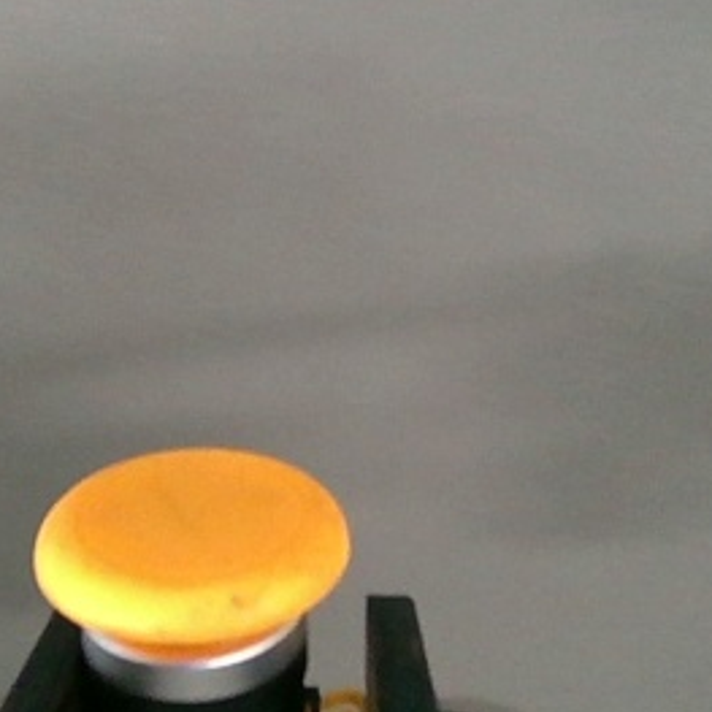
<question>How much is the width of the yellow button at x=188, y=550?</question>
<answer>About 3.8 cm.</answer>
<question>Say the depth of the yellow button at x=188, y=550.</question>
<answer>It's roughly 12.5 cm from the lens.</answer>
